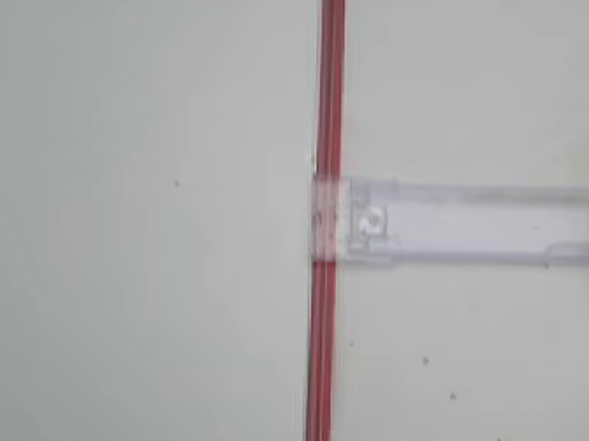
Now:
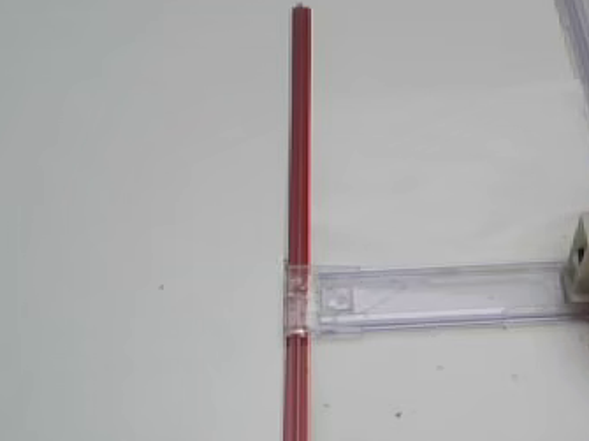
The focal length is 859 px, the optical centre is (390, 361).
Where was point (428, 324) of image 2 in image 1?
[466, 254]
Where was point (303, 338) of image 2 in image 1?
[331, 264]
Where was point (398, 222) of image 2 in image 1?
[444, 116]
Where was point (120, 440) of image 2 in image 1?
[145, 365]
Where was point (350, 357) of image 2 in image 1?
[381, 288]
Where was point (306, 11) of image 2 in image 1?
out of view
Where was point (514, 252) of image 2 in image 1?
[570, 168]
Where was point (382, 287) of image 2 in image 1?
[421, 203]
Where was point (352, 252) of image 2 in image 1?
[391, 153]
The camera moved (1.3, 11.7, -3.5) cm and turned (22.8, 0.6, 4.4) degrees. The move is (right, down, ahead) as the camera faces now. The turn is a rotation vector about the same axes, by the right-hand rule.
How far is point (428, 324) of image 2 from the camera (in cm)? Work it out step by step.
Match in image 1: (466, 254)
Lens distortion: small
Corrected for the turn = (466, 254) rotated by (-22.8, -0.6, -4.4) degrees = (464, 597)
Disparity in y = 597 − 324 = 273 px
Pixels from centre = 597 − 361 = 236 px
Depth = (focal length × move down − pixels from centre × move ahead) / disparity = (859 × 11.7 − 236 × (-3.5)) / 273 = (10050.3 − (-826)) / 273 = 10876.3 / 273 = 39.8 cm
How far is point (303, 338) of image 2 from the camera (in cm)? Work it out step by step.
Match in image 1: (331, 264)
Lens distortion: small
Corrected for the turn = (331, 264) rotated by (-22.8, -0.6, -4.4) degrees = (326, 618)
Disparity in y = 618 − 338 = 280 px
Pixels from centre = 618 − 361 = 257 px
Depth = (focal length × move down − pixels from centre × move ahead) / disparity = (859 × 11.7 − 257 × (-3.5)) / 280 = (10050.3 − (-899.5)) / 280 = 10949.8 / 280 = 39.1 cm
